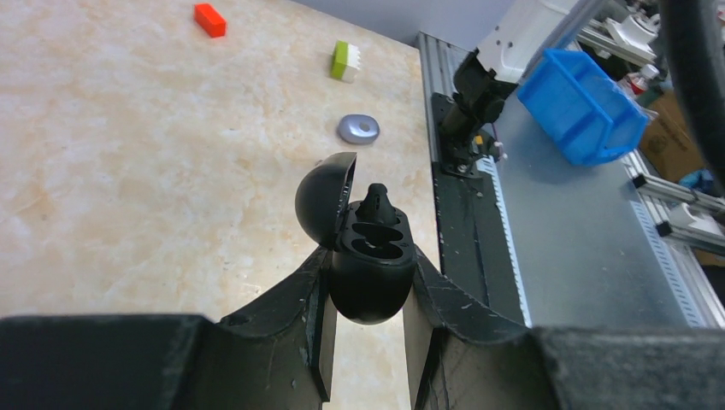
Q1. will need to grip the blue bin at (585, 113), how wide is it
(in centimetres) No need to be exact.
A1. 25

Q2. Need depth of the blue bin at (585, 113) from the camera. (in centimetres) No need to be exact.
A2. 70

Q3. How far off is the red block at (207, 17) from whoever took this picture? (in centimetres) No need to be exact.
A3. 56

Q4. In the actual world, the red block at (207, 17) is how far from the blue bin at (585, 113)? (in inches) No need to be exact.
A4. 27

